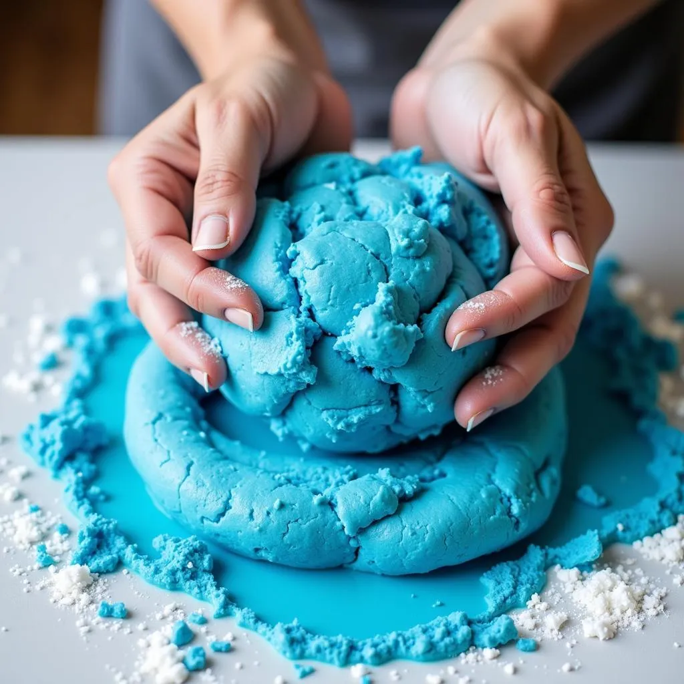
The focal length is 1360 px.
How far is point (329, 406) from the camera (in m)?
0.48
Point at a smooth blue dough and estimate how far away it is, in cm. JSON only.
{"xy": [336, 493], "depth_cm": 48.1}
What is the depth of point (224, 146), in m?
0.49
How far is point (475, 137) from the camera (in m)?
0.52
